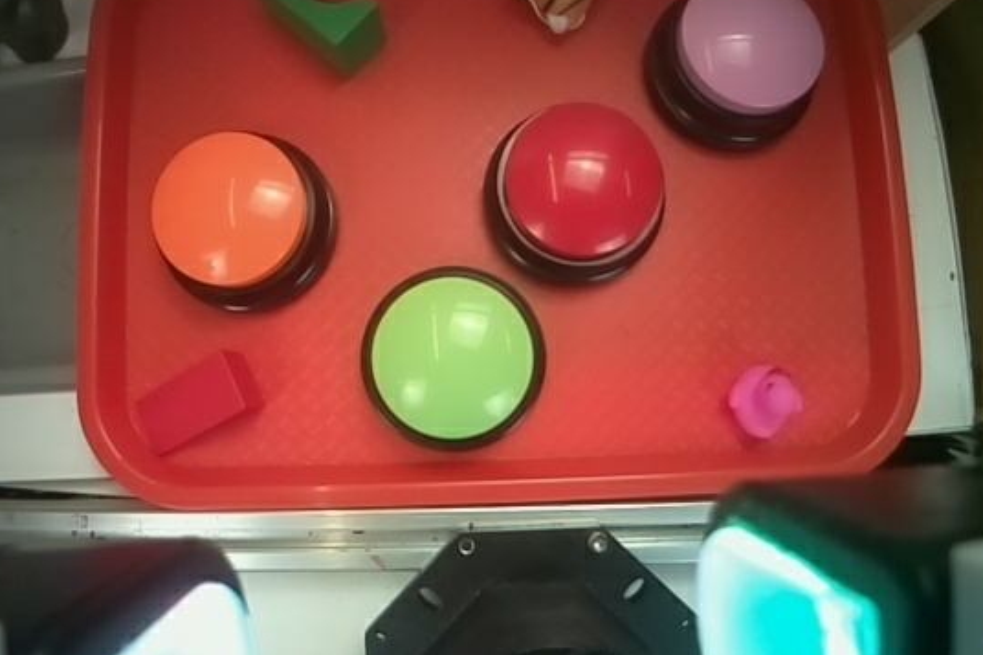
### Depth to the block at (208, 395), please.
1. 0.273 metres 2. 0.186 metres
1

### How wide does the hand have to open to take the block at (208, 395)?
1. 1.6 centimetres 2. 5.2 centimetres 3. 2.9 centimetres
3

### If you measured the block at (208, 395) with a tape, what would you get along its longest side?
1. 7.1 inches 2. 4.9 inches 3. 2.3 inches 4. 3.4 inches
3

